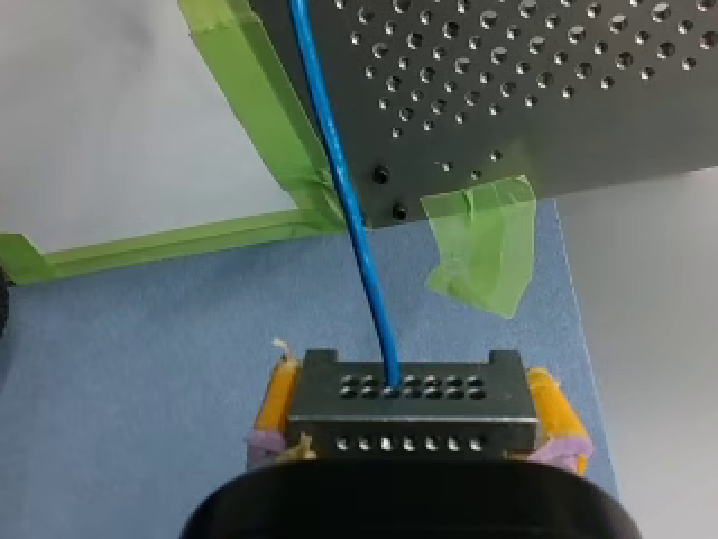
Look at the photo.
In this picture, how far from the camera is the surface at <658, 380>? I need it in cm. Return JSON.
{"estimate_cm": 61.3}
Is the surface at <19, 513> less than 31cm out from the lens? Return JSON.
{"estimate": false}
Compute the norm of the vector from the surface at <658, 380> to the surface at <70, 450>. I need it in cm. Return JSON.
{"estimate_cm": 57.3}
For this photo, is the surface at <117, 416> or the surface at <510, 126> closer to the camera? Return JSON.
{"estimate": "surface at <510, 126>"}
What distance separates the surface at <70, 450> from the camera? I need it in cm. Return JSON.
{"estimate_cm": 68.7}
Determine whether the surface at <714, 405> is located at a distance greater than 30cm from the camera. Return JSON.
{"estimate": true}
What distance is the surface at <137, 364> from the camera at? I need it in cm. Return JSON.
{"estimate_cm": 64.6}
